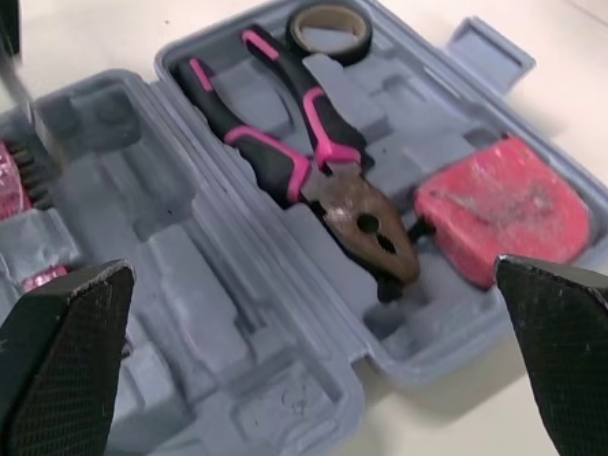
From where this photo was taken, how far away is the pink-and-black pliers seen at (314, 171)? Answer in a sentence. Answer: I'd say 229 millimeters.
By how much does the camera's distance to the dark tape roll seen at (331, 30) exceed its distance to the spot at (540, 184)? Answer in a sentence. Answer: It's 68 millimeters deeper.
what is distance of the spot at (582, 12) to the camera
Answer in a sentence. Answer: It's roughly 310 millimeters from the lens.
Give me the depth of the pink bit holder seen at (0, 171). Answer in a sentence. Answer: That's 220 millimeters.
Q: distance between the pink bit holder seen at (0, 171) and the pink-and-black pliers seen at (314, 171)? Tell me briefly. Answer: Straight line: 135 millimeters.
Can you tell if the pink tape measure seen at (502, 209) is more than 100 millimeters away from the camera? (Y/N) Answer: Y.
